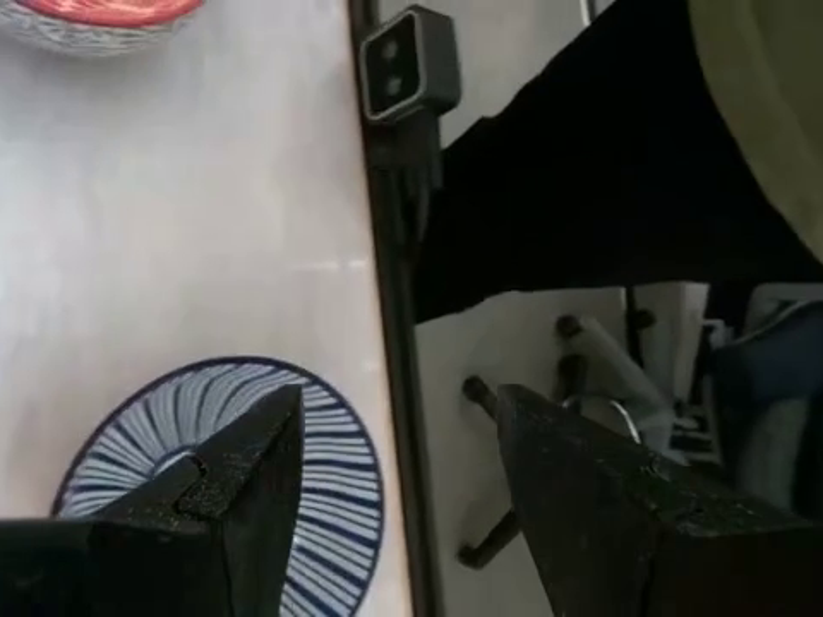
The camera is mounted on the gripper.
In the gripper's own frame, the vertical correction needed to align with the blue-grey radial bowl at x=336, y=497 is 4 inches down.
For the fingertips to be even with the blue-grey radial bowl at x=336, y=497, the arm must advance 4 inches.
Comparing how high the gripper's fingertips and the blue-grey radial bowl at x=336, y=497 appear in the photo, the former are higher.
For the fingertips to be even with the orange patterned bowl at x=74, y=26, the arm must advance 4 inches.
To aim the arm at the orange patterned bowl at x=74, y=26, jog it 4 inches left and 3 inches up.
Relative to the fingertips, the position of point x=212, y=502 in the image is lower.
